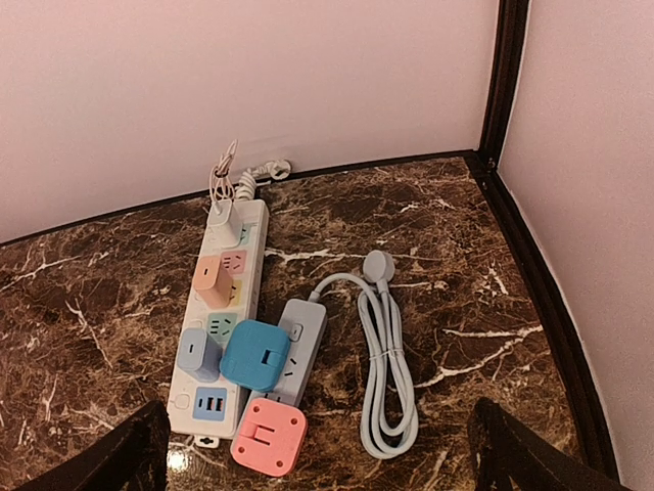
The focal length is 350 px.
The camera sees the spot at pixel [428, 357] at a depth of 33 centimeters.
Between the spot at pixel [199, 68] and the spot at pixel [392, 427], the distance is 48 centimeters.
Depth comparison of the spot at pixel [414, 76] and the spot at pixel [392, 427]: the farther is the spot at pixel [414, 76].
